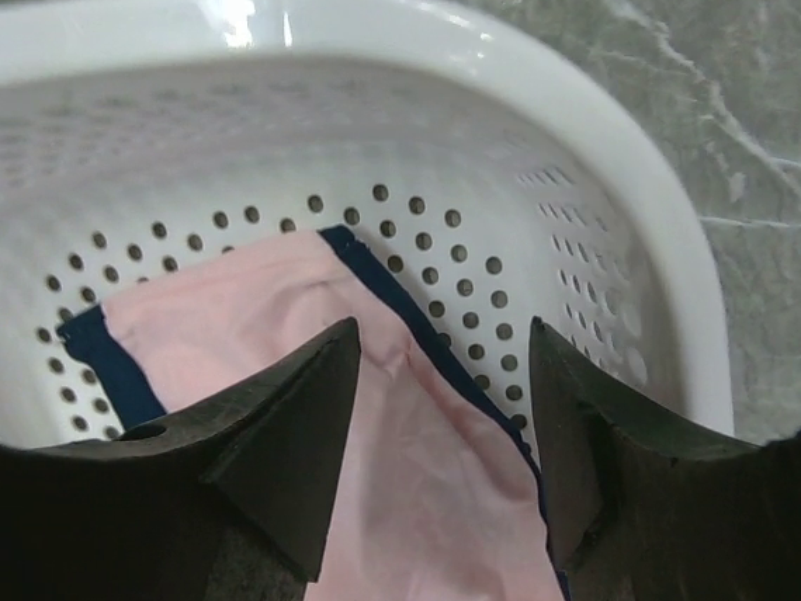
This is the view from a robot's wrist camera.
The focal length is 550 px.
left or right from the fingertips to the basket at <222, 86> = left
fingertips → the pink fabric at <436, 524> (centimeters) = 9
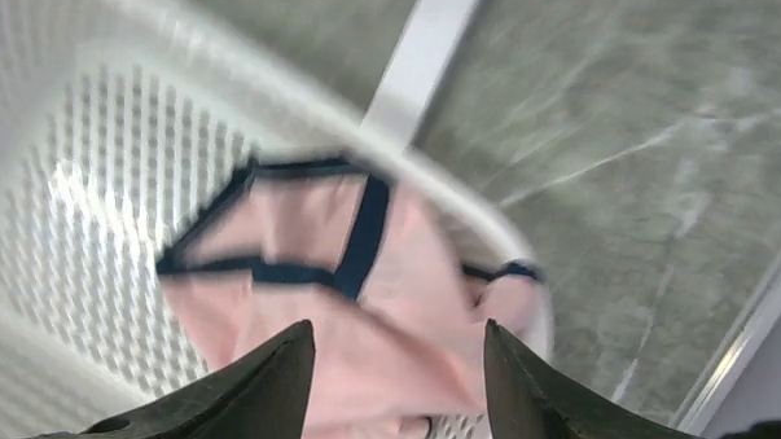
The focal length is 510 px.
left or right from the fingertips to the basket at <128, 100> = left
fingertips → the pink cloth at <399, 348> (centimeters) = 9
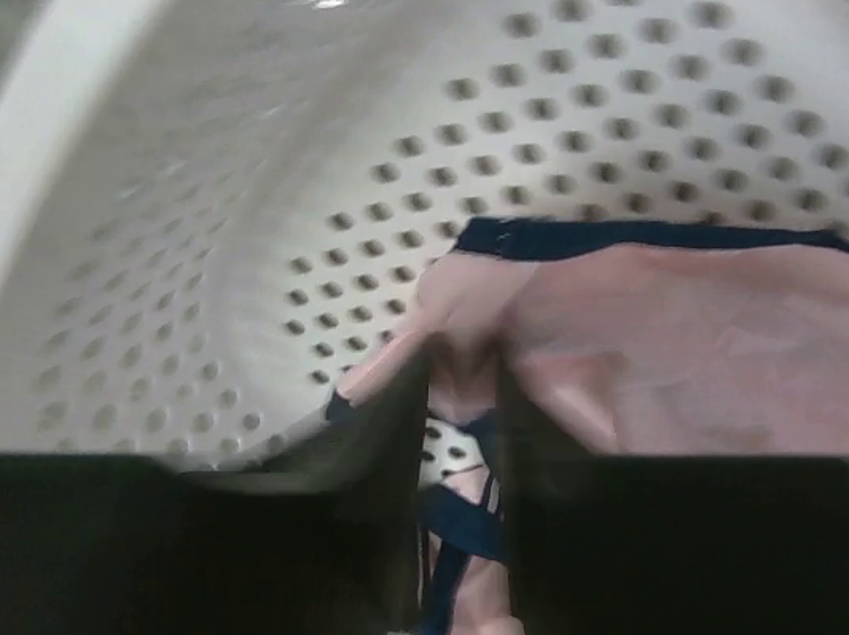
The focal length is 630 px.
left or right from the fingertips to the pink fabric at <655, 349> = right
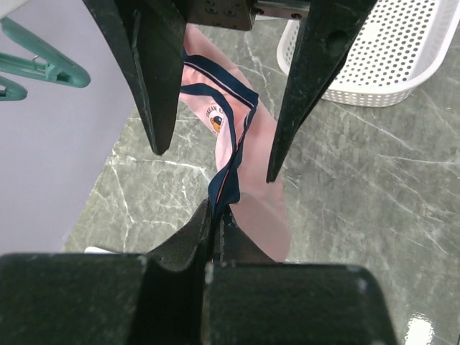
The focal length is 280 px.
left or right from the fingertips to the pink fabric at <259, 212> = right
